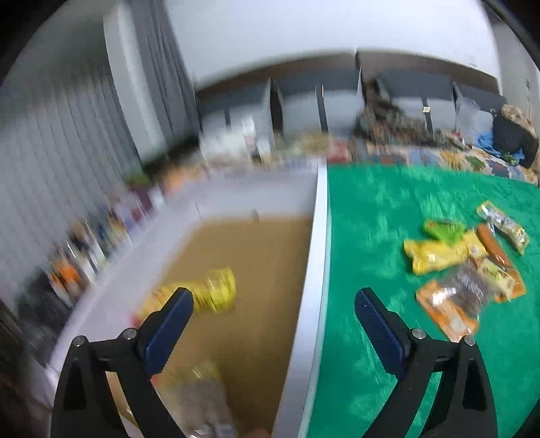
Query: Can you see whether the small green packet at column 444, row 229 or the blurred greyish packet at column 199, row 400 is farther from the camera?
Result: the small green packet
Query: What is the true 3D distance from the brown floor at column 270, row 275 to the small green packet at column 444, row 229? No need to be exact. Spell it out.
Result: thirty-one centimetres
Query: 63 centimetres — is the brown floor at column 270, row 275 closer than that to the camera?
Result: yes
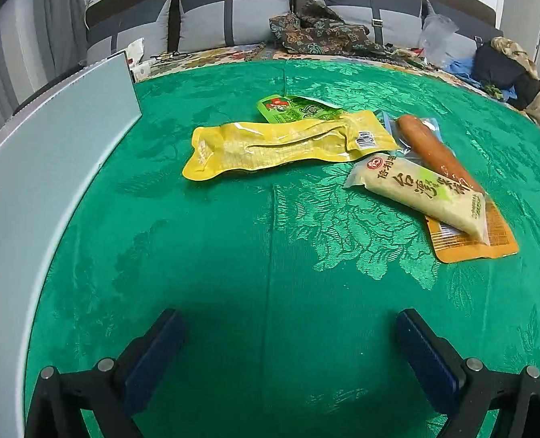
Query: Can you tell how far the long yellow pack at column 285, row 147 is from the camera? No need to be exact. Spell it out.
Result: seventeen centimetres
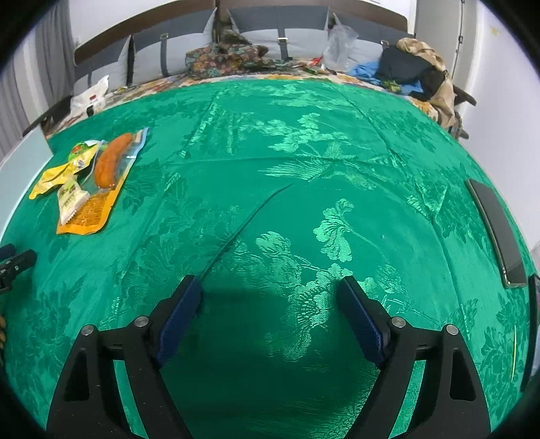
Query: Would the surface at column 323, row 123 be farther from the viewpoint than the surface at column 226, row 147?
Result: yes
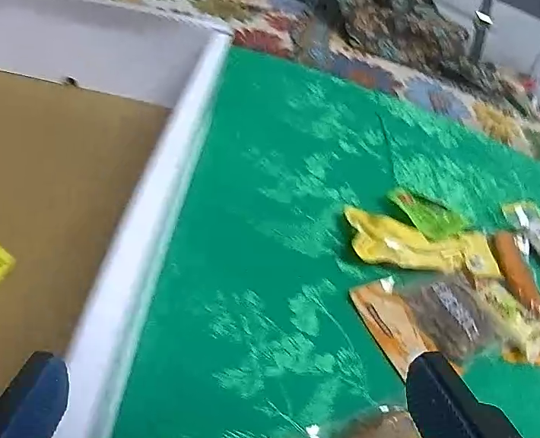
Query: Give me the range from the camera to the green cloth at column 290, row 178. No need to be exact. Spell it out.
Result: forty-five centimetres
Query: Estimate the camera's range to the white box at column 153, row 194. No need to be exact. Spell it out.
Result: twenty-three centimetres
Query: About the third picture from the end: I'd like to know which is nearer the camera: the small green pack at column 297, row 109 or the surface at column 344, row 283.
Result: the surface at column 344, row 283
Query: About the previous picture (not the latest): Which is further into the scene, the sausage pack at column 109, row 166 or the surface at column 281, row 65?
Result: the surface at column 281, row 65
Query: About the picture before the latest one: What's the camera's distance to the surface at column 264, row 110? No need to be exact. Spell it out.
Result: twenty-eight centimetres
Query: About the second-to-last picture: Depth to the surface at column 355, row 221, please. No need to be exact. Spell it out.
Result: fifteen centimetres
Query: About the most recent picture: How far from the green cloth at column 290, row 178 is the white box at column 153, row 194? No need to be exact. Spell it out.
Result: twenty-four centimetres
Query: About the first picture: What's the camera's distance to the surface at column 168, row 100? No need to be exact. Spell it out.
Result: one hundred thirty centimetres
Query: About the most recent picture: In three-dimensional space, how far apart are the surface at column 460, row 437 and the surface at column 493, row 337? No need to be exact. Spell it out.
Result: thirty-two centimetres
